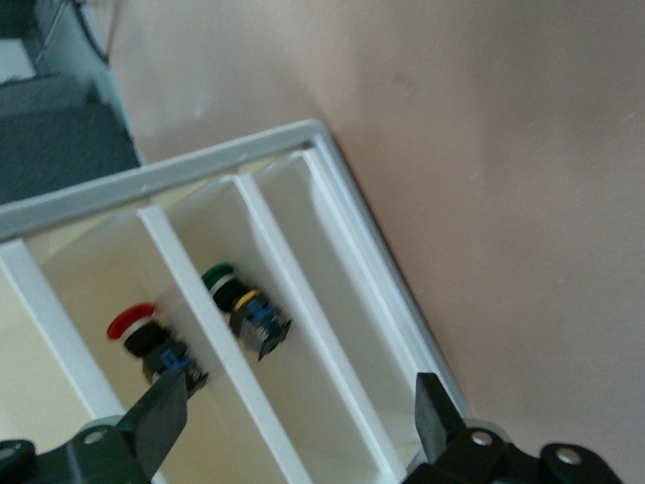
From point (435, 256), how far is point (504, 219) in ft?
0.20

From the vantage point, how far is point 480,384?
30.7 cm

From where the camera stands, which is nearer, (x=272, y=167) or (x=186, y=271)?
(x=186, y=271)

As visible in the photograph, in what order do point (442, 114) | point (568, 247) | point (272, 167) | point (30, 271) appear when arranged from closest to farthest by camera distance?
1. point (30, 271)
2. point (568, 247)
3. point (442, 114)
4. point (272, 167)

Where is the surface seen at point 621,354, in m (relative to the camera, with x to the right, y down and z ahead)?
(0.171, 0.062, 0.223)

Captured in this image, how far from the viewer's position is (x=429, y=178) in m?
0.27

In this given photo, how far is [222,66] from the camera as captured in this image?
0.38 meters

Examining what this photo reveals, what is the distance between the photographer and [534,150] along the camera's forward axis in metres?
0.21

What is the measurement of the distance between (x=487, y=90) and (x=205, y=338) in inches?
8.69

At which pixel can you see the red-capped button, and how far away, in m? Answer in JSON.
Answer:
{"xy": [130, 320], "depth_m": 0.294}

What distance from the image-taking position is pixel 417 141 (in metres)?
0.26

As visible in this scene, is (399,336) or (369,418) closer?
(369,418)

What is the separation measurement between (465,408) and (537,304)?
0.12 metres

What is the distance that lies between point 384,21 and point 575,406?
0.919 ft

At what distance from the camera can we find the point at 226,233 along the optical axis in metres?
0.32

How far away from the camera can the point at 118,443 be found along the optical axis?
3.97 inches

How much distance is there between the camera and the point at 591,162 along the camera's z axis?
198 mm

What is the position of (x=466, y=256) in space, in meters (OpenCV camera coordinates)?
(0.098, 0.007, 0.271)
